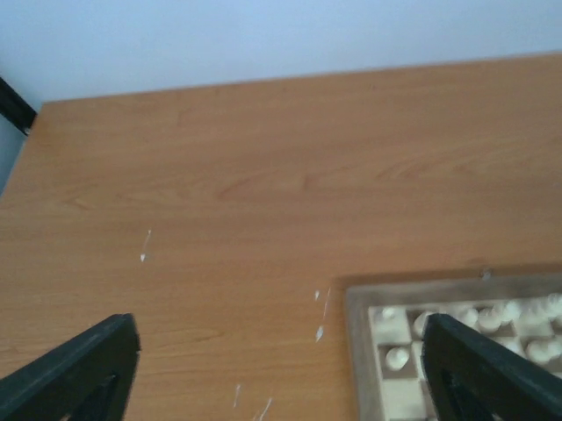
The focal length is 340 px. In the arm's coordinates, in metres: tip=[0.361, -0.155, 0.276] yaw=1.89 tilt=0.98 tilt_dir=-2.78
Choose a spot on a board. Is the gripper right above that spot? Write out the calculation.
Board: at (391, 395)
Going straight down, the gripper lands at: (299, 395)
Error right in the image ≈ 0.077 m
Error up in the image ≈ -0.001 m
Image right, in the arm's axes = (cos(yaw), sin(yaw)) = (cos(1.89), sin(1.89)) = (-0.314, 0.949)
Image up, in the arm's axes = (-sin(yaw), cos(yaw)) = (-0.949, -0.314)
Move = error right × image right + error up × image up = 0.077 × (-0.314, 0.949) + (-0.001) × (-0.949, -0.314) = (-0.023, 0.073) m
New position = tip + move = (0.361, -0.155) + (-0.023, 0.073) = (0.338, -0.082) m
Distance to move = √((-0.023)² + 0.073²) = 0.077 m
Lined up (within 0.02 m)? 0.077 ≥ 0.02, so no
